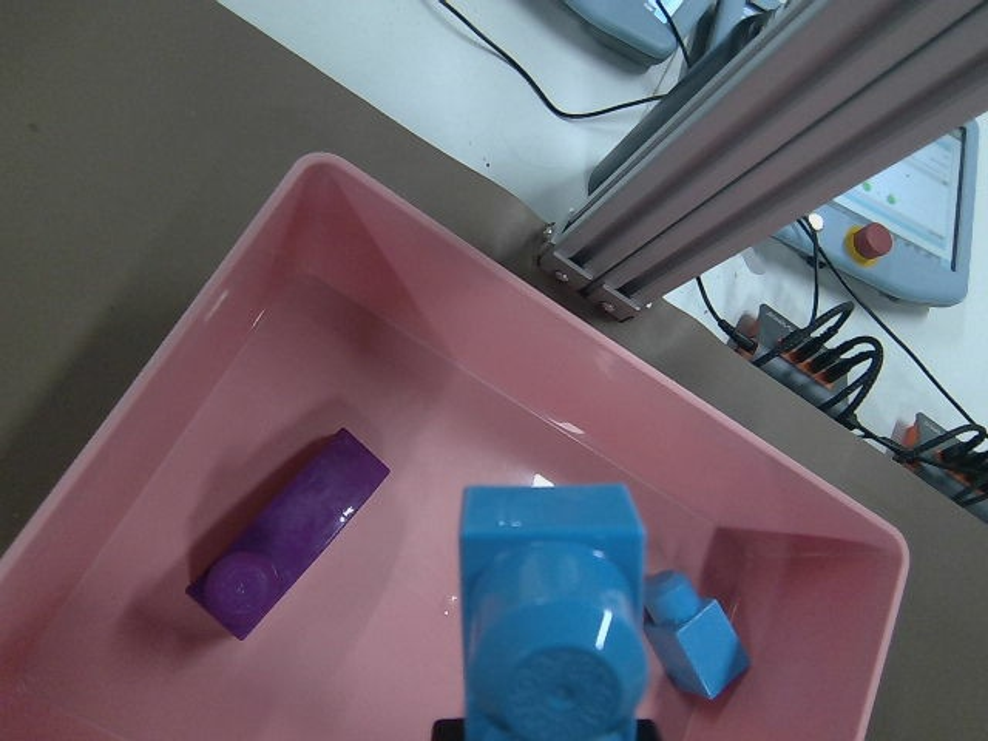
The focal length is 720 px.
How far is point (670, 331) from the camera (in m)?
0.44
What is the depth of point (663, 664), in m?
0.39
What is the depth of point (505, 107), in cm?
57.2
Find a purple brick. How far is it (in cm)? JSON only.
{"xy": [244, 582], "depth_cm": 27.8}
